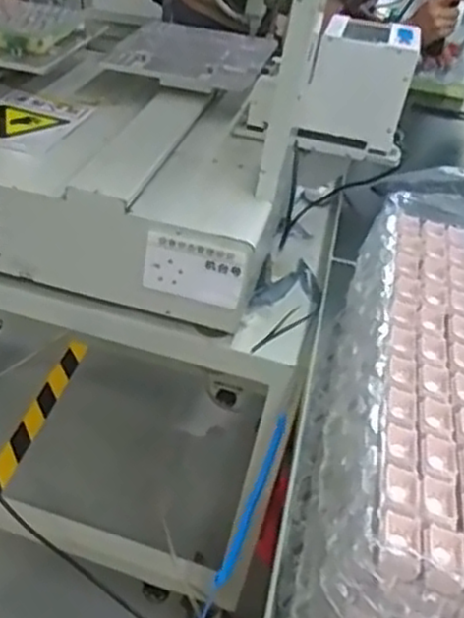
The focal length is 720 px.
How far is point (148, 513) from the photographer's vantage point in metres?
1.55

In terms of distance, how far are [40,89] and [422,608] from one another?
3.426 feet

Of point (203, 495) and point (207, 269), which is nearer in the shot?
point (207, 269)

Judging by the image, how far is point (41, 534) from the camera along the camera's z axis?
130.6cm

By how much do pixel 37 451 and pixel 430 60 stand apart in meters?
1.26

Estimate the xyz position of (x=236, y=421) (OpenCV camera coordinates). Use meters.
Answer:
(0.004, 0.266, 1.690)

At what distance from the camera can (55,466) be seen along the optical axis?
5.305ft

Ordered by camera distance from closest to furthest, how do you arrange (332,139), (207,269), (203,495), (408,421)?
(408,421) < (207,269) < (332,139) < (203,495)

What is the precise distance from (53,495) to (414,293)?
3.743 ft

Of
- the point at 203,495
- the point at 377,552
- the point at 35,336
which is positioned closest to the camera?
the point at 377,552

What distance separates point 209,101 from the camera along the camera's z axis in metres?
1.19

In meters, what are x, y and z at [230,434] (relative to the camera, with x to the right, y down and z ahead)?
(-0.010, 0.293, 1.675)

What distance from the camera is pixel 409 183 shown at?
1.14 m

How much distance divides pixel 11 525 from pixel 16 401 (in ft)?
1.55

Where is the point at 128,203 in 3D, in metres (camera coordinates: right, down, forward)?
(-0.125, -0.124, 0.842)

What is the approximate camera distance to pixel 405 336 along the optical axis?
614 mm

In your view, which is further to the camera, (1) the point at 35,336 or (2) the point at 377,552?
(1) the point at 35,336

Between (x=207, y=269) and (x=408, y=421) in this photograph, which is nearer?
(x=408, y=421)

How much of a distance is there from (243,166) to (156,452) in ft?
2.81

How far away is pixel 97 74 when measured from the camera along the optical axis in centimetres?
124.1

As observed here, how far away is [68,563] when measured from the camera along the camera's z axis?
129.9cm

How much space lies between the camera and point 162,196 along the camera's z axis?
0.88 m

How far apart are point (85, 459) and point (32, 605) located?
403 millimetres
